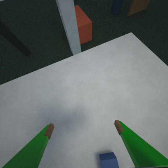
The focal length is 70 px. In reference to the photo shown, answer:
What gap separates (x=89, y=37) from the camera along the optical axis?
145.5 cm

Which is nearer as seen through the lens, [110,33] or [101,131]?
[101,131]

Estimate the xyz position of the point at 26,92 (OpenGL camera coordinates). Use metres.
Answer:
(-0.230, -0.038, -0.295)

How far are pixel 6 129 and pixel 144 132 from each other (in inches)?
17.69

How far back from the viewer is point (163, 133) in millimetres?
200

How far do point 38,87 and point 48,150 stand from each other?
22.3 centimetres

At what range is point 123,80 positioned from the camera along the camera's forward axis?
27.8 cm

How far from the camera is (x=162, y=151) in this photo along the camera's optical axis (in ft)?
0.602

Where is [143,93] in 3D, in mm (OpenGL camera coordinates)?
(212, -34, -252)

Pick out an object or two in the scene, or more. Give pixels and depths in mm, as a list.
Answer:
- block (108, 161): 164 mm

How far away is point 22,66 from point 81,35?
1232 mm

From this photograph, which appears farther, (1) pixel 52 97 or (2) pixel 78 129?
(1) pixel 52 97

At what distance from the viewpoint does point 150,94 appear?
0.249m

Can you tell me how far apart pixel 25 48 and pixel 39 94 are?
1561mm

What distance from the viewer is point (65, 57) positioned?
1396mm

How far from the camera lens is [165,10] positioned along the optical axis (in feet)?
5.506

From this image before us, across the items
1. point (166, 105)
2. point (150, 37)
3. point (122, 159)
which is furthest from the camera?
point (150, 37)

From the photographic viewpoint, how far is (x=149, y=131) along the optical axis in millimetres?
205
